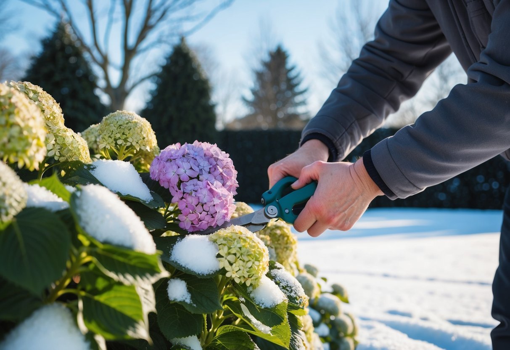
breadth of the pink hydrangea bloom: 12.2 cm.
width of the pruning shears: 5.5 cm.
